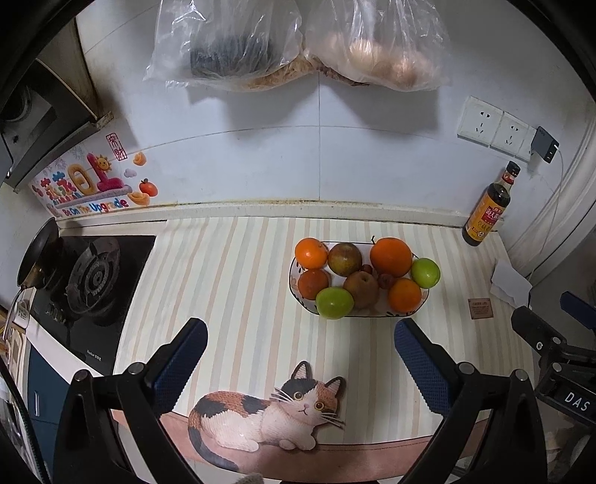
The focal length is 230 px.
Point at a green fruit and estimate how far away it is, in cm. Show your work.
Pixel: (334, 301)
Edge pixels: (316, 303), (354, 303)
Apparent size = 354 − 316 = 38 px
Actual size ≈ 6.0 cm
Distance = focal length × actual size ÷ apparent size = 230 × 6.0 ÷ 38 = 36.3 cm
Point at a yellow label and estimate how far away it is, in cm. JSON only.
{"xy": [487, 212], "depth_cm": 37.3}
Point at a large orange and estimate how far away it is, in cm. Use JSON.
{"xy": [390, 252], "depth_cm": 38.0}
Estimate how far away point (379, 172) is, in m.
0.417
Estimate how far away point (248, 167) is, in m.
0.435
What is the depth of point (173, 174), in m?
0.448
